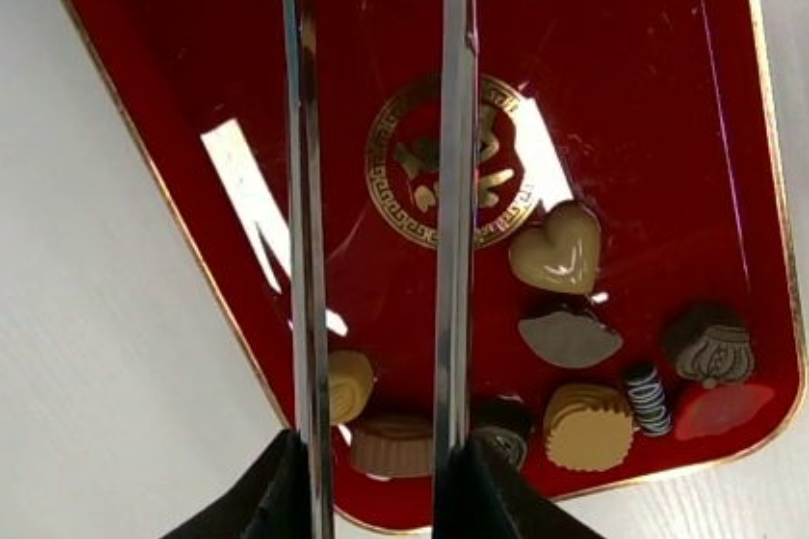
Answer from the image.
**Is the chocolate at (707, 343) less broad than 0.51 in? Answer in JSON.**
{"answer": false}

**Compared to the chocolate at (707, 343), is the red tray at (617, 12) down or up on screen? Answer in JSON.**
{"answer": "up"}

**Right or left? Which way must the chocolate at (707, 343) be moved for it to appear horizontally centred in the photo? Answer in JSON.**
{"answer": "left"}

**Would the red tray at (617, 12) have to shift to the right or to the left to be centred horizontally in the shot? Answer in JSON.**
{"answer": "left"}

